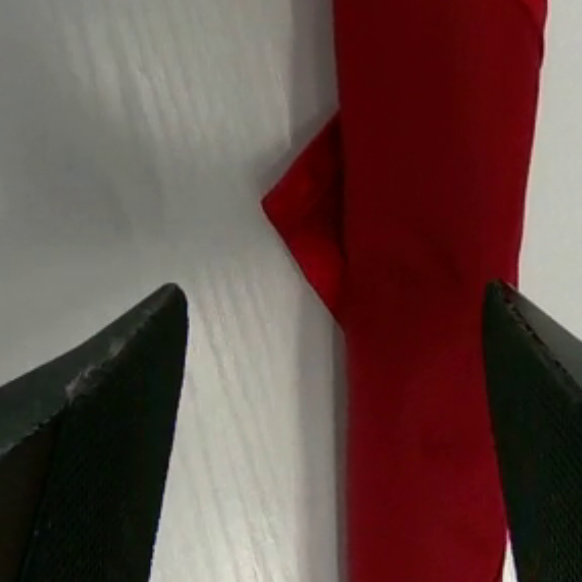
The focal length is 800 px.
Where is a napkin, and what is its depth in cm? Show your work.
Pixel: (436, 104)
Edge pixels: (288, 171), (523, 190)
Apparent span = sqrt((523 - 288)**2 + (190 - 171)**2) = 236 px
Actual span ~ 5.1 cm
Depth = focal length * actual span / apparent span = 800 * 5.1 / 236 = 17.3 cm
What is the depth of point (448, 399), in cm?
17.9
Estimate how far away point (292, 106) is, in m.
0.172
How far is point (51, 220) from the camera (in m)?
0.152
